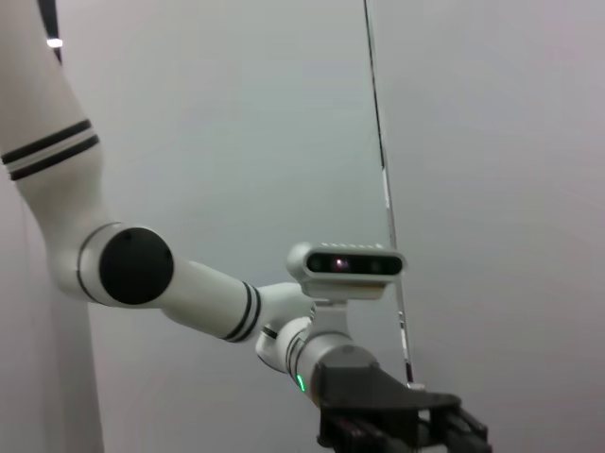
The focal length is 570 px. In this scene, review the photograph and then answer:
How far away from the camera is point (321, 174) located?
723 millimetres

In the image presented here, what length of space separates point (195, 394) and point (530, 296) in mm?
425

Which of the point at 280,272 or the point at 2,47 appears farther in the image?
the point at 280,272

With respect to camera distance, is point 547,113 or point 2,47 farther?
point 547,113

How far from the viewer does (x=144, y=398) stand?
721 mm

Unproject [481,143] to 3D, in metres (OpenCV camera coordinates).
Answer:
(0.213, -0.104, 0.709)

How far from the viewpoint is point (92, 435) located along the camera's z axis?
2.455ft

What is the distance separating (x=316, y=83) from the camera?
72.6 cm

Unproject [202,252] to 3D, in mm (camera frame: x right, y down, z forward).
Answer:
(-135, 31, 726)

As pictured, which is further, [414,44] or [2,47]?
[414,44]

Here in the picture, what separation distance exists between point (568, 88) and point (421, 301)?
31.5 cm

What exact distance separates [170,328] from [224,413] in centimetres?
12.6

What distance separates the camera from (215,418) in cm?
71.9

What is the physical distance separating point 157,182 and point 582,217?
0.521 m

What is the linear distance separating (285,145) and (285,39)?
135 mm

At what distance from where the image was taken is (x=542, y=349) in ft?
2.204

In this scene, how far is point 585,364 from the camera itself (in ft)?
2.184

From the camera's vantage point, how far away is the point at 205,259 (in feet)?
2.384

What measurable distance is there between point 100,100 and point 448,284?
1.626ft

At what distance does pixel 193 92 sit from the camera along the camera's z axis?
73.1 centimetres

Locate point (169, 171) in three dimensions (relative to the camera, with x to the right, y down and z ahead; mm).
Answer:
(-177, -72, 729)
